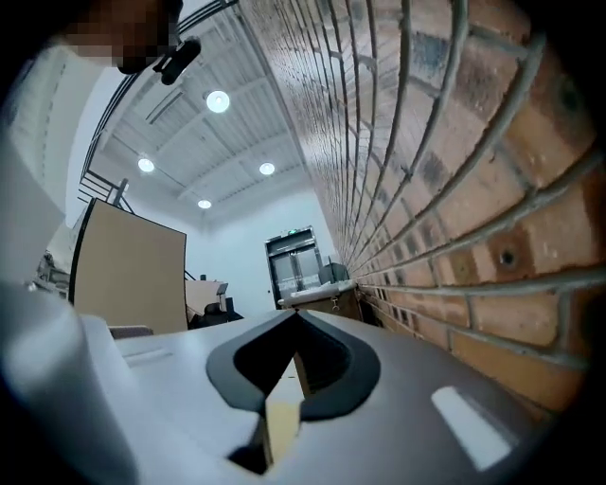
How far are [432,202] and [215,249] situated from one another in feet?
21.375

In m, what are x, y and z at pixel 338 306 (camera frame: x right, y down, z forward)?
(0.174, 0.314, 0.628)

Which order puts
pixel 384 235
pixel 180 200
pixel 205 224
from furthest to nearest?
pixel 205 224 → pixel 180 200 → pixel 384 235

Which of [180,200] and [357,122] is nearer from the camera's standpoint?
[357,122]

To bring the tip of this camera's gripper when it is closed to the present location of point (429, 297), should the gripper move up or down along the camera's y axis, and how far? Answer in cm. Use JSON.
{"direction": "down", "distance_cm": 5.7}

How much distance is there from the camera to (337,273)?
6.789ft

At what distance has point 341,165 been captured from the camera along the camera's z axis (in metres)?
0.552

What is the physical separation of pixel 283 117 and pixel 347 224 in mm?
4087

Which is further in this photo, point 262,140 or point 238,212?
point 238,212

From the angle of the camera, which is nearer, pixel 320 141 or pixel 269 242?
pixel 320 141

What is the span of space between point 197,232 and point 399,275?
268.75 inches

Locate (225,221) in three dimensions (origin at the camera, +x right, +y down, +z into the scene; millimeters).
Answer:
(-3276, -813, 5715)

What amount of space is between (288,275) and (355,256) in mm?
3968

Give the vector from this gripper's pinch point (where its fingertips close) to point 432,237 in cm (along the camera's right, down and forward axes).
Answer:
(20.9, -5.7, 7.0)

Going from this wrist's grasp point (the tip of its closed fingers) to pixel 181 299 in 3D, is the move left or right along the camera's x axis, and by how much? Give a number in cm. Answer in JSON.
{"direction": "left", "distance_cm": 104.7}

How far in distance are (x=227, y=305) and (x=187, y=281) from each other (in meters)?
1.252

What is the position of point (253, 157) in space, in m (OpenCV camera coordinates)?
(-1.733, -2.947, 4.557)

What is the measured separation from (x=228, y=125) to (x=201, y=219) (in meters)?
4.194

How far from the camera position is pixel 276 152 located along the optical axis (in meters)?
4.657

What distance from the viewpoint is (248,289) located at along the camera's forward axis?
4.737m

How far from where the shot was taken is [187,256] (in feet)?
14.917

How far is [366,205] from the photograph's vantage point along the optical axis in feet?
1.436

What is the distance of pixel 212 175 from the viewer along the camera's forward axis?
4.437 m

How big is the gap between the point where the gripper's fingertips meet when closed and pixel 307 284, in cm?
458.0

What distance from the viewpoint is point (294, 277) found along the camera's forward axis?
15.211ft

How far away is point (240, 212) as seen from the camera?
566.8 centimetres

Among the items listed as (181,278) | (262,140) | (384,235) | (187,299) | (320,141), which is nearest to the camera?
(384,235)
